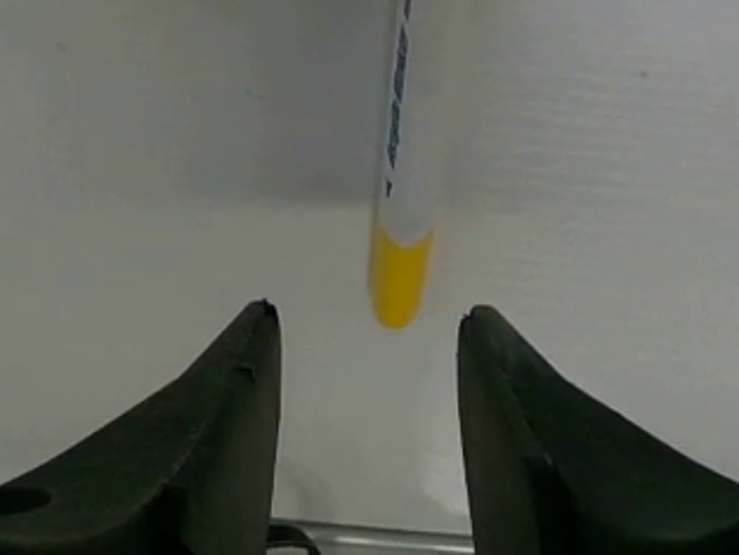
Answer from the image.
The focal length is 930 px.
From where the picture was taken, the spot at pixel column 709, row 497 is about 7.5 cm away.
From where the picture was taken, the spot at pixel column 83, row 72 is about 18.6 cm away.
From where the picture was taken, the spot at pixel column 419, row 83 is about 17.4 cm away.
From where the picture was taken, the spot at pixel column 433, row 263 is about 21.8 cm away.
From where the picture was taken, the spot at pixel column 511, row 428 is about 9.5 cm away.
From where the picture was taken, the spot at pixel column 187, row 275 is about 23.0 cm away.
